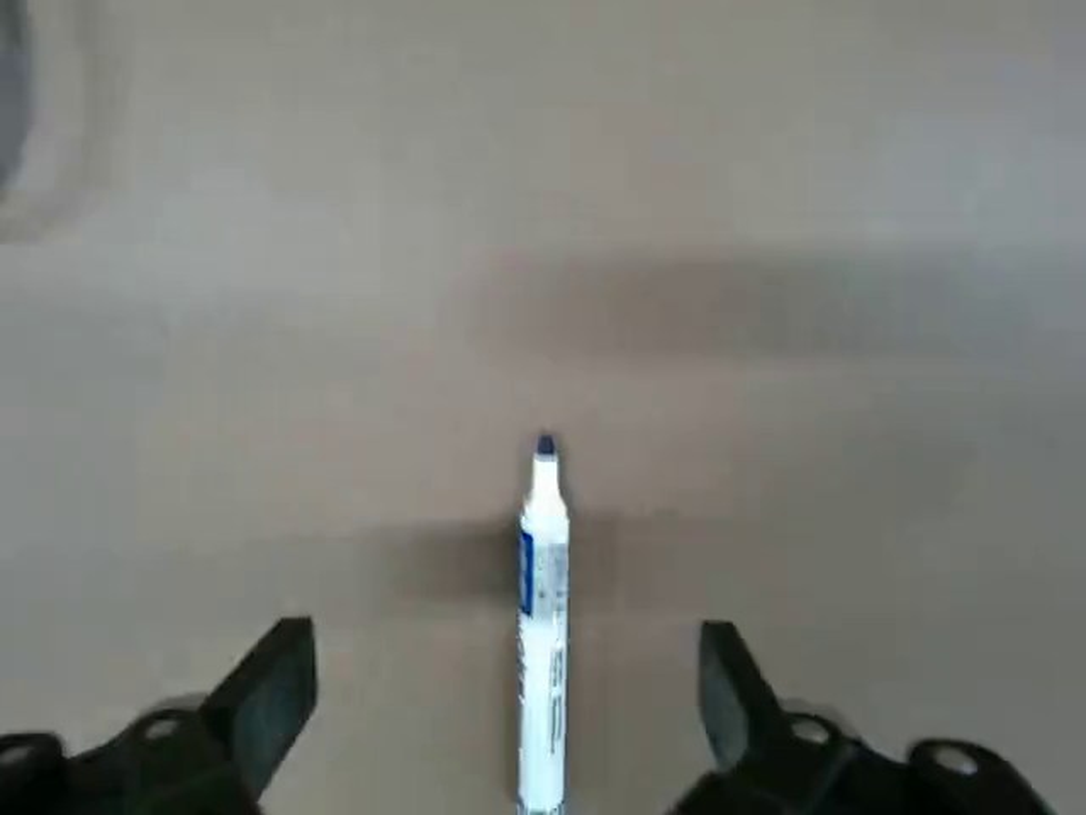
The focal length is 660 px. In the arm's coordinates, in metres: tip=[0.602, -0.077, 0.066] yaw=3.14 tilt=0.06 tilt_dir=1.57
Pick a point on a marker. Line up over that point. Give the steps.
Marker: at (545, 518)
Spot straight below the gripper: (523, 541)
Gap right in the image ~ 0.007 m
Gap up in the image ~ 0.008 m
Image right, in the arm's axes = (cos(yaw), sin(yaw)) = (cos(3.14), sin(3.14)) = (-1.000, 0.002)
Image up, in the arm's axes = (-sin(yaw), cos(yaw)) = (-0.002, -1.000)
Move = gap right * image right + gap up * image up = 0.007 * (-1.000, 0.002) + 0.008 * (-0.002, -1.000) = (-0.007, -0.008) m
Target = tip + move = (0.602, -0.077) + (-0.007, -0.008) = (0.595, -0.085) m
Distance to move = sqrt((-0.007)**2 + (-0.008)**2) = 0.011 m
Lined up already (within 0.02 m)? 0.011 < 0.02, so yes
